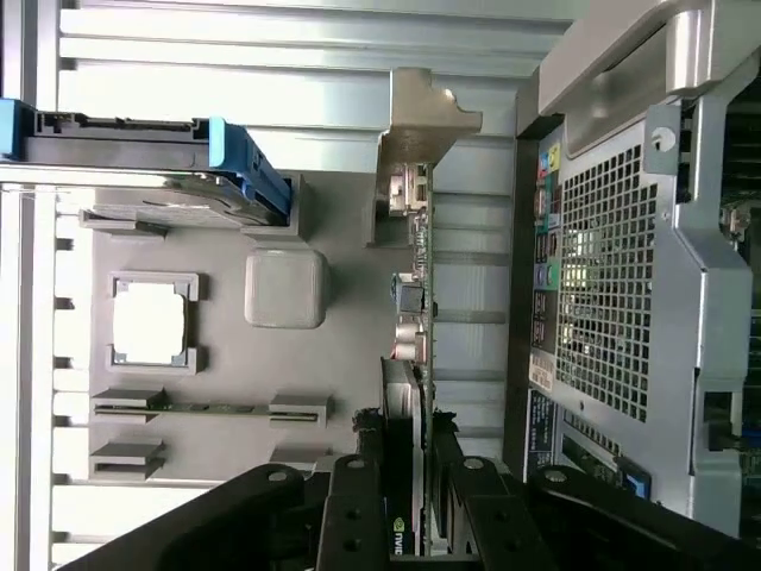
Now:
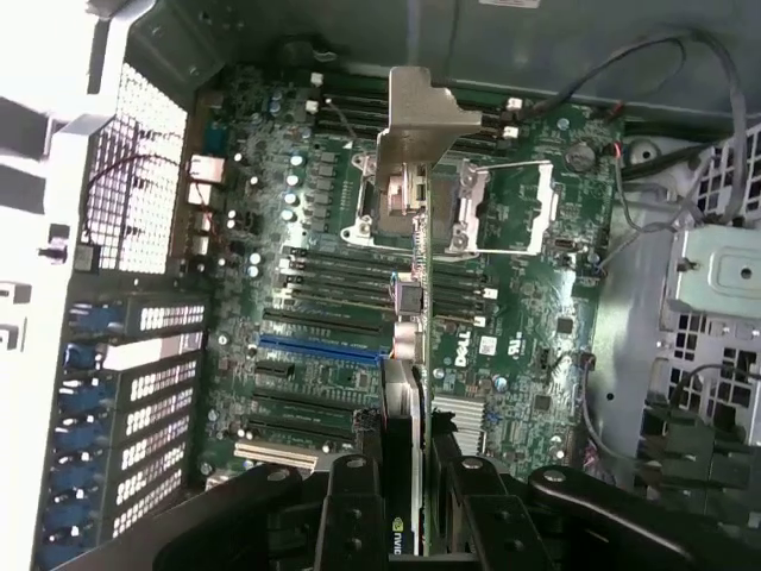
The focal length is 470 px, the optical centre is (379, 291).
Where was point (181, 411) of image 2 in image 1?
hidden
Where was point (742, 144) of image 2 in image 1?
out of view
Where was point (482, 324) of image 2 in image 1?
out of view
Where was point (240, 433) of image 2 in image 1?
hidden
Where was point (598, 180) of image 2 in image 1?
out of view
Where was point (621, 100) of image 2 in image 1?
out of view
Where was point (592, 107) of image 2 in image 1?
out of view
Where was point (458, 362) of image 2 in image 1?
out of view
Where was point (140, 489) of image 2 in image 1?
out of view
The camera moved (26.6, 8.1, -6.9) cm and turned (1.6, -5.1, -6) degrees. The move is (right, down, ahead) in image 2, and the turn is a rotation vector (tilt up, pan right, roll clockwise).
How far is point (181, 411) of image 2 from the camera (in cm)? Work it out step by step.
Same point in image 1: hidden, so can't triangulate
Estimated depth ~ 33.3 cm
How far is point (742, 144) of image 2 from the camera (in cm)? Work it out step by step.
Same point in image 1: out of view, so can't triangulate
Estimated depth ~ 25.8 cm
